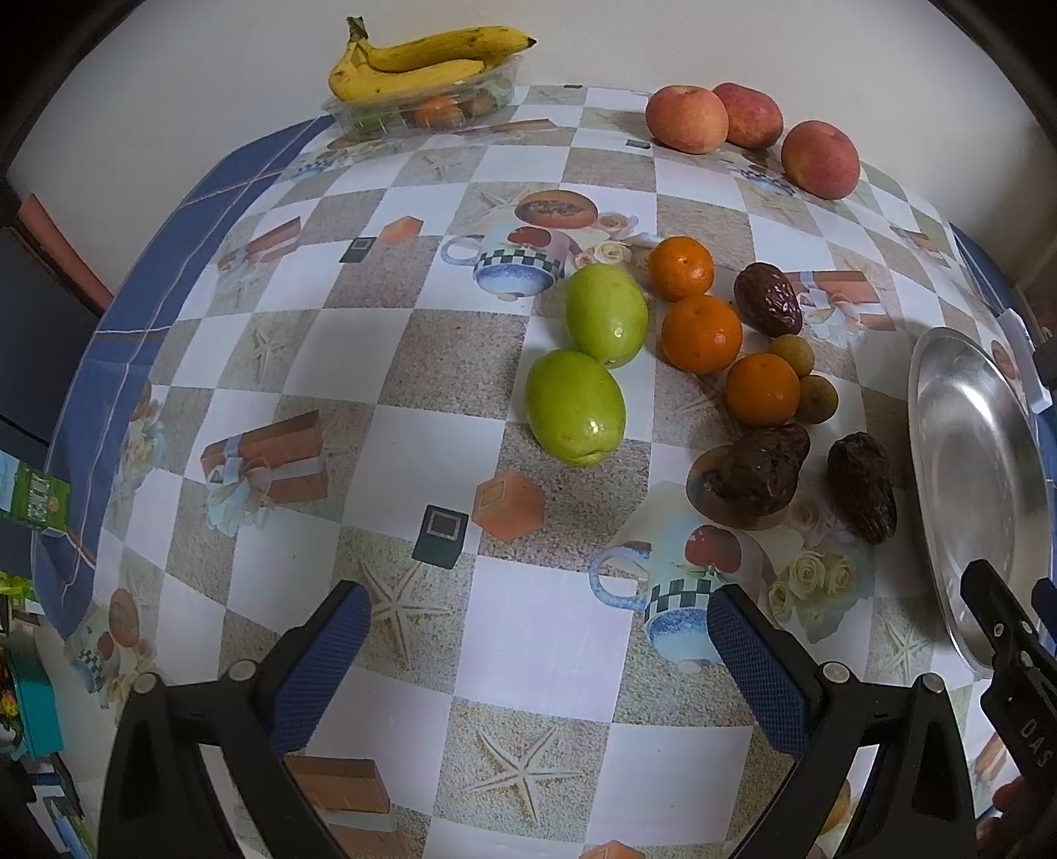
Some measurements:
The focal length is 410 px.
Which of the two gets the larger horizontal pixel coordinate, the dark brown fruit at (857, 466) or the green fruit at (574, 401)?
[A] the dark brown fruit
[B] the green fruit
A
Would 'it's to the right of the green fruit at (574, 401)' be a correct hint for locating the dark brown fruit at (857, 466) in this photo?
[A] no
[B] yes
B
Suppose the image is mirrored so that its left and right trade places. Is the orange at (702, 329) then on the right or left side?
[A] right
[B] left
B
